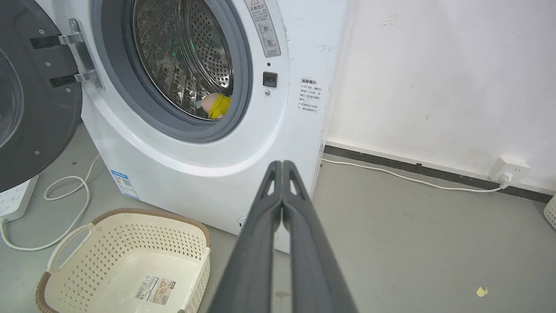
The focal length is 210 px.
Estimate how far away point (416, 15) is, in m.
0.617
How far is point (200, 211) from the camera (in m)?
0.601
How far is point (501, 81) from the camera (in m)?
0.632
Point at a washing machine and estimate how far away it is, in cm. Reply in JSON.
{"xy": [120, 63], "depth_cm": 44.6}
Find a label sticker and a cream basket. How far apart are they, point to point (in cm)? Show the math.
Label sticker: at (155, 290), depth ≈ 51.0 cm
Cream basket: at (136, 268), depth ≈ 54.9 cm
Offset across the image ≈ 8.0 cm
Depth offset = 54.9 - 51.0 = 3.9 cm
Straight-line distance = √(offset across the image² + depth offset²) = √(8.0² + 3.9²) = 8.9 cm
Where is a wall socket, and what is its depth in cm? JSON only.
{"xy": [508, 165], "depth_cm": 73.2}
